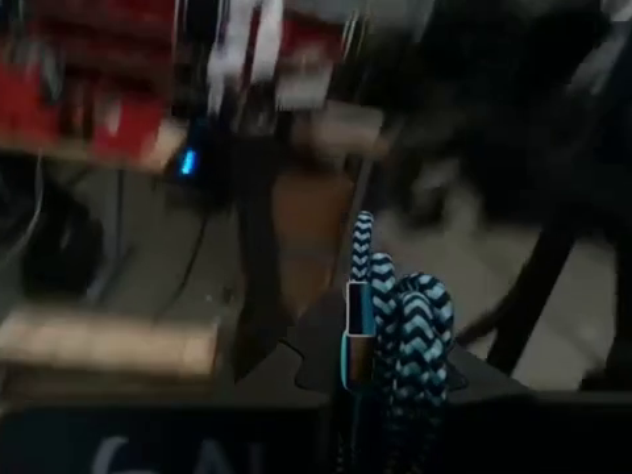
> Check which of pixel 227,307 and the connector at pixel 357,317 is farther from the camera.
pixel 227,307
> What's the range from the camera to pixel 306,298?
roughly 2.54 metres
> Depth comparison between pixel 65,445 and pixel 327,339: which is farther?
pixel 327,339
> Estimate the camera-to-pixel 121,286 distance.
roughly 2.31 metres
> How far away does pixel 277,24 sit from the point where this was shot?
roughly 1.92 metres
